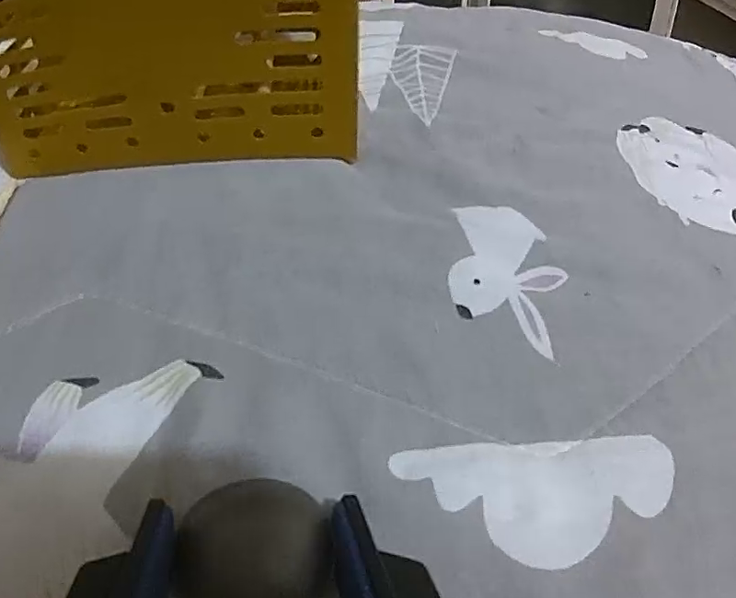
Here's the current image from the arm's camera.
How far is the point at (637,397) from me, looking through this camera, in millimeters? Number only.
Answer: 155
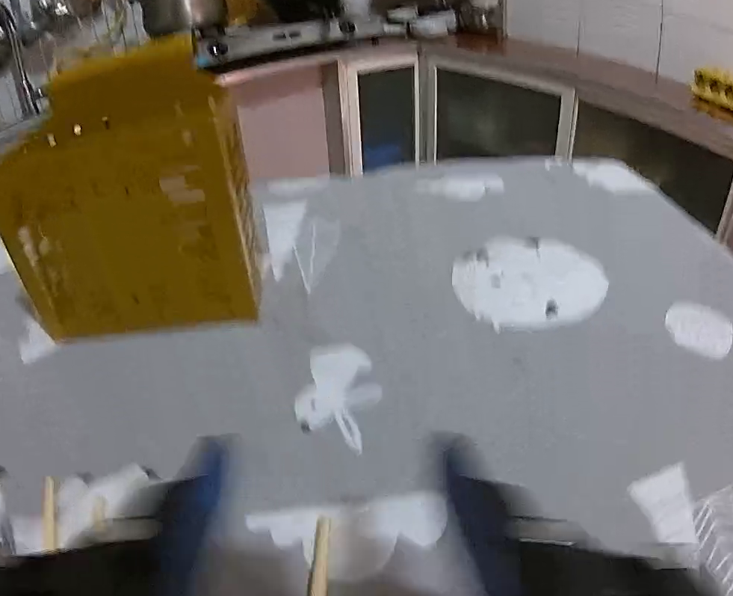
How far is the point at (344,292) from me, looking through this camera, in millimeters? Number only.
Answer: 290
